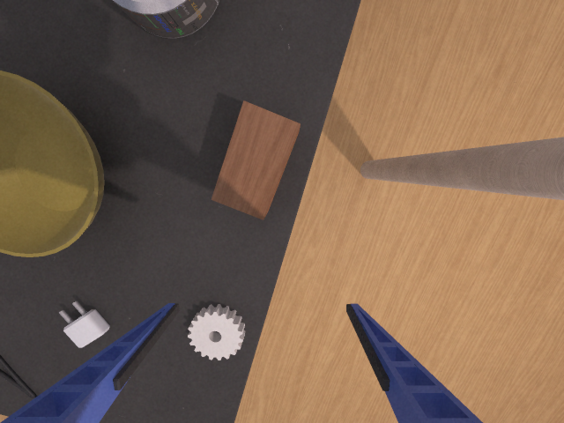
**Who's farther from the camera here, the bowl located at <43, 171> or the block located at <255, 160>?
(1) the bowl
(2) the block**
(1) the bowl

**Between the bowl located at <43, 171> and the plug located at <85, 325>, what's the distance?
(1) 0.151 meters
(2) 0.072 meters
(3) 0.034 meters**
(1) 0.151 meters

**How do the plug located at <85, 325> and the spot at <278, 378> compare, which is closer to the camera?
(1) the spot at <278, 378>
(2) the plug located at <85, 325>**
(2) the plug located at <85, 325>

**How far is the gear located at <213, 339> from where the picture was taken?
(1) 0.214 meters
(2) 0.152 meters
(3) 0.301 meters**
(1) 0.214 meters

